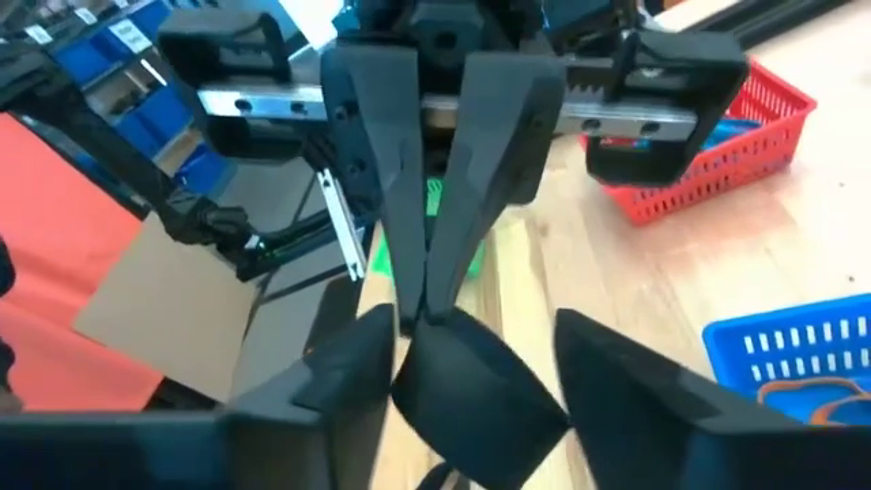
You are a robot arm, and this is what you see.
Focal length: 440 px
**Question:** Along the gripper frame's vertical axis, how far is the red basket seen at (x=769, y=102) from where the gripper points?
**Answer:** 4.3 centimetres up

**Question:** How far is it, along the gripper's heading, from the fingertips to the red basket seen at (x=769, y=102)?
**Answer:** 27.7 centimetres

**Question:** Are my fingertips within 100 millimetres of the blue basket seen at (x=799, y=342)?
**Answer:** No

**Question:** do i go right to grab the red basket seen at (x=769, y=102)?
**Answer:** Yes

